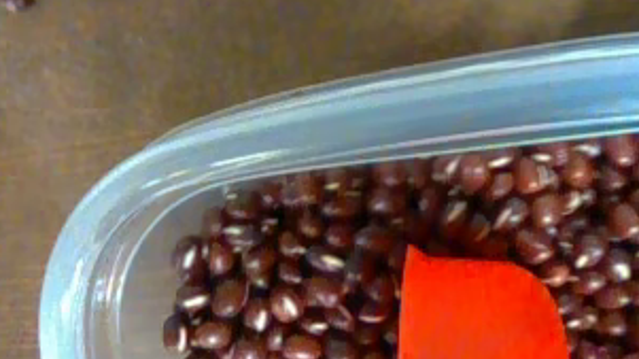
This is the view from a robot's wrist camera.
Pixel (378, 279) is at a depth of 13cm.
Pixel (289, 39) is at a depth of 18cm.
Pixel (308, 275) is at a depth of 13cm.
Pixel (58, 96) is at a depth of 21cm.
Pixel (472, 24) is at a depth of 16cm.
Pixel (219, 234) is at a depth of 14cm.
